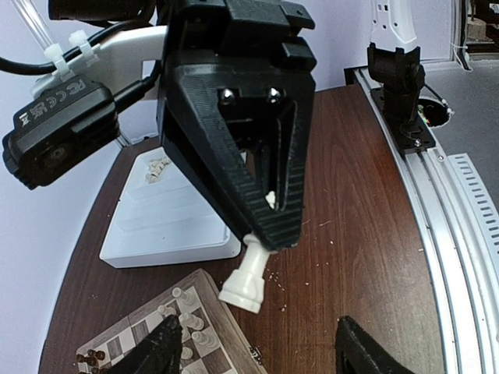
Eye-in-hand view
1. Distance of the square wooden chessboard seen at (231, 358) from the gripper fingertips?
About 216 millimetres from the square wooden chessboard.
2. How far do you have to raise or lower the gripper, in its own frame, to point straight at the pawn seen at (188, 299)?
In the end effector's frame, the vertical correction needed to align with the pawn seen at (188, 299) is 168 millimetres down.
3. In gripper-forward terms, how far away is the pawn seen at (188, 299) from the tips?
About 168 millimetres.
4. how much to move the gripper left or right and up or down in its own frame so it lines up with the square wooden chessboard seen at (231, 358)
The gripper should go 31 millimetres left and 190 millimetres down.
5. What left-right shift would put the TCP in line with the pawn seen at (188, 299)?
92 millimetres left, roughly.
